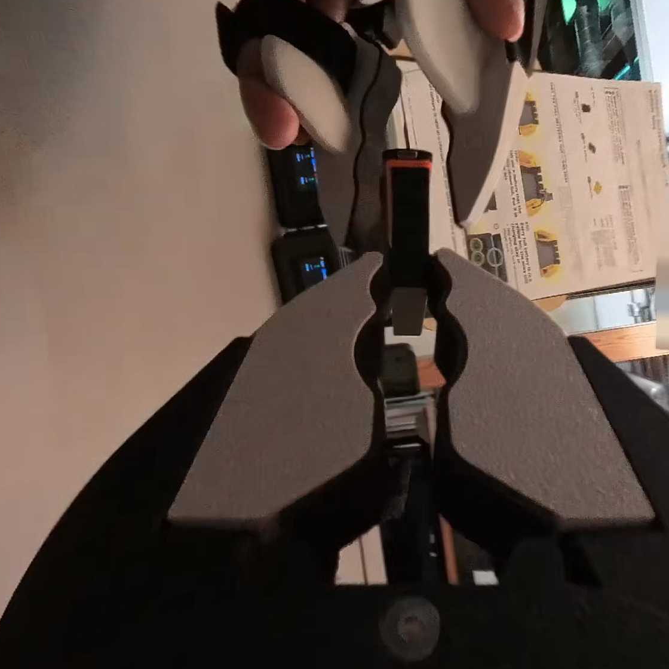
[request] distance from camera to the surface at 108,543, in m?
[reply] Approximately 0.069 m.
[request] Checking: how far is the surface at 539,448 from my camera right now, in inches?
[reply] Approximately 2.8 in.
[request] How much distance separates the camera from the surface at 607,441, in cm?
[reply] Approximately 7.0 cm.
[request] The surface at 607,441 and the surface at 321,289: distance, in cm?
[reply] Approximately 6.5 cm.
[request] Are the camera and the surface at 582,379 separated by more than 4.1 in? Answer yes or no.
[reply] No.
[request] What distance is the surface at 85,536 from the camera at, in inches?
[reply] Approximately 2.8 in.
